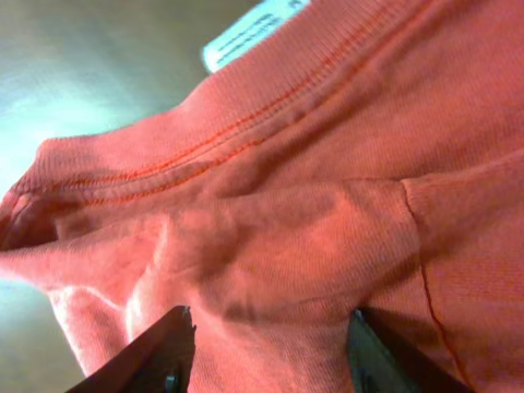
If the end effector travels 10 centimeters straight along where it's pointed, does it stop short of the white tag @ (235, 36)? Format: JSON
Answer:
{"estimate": false}
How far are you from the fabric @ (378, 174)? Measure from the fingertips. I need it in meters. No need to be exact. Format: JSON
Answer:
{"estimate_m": 0.05}
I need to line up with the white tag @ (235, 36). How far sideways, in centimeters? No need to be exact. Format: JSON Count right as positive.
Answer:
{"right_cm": -1}
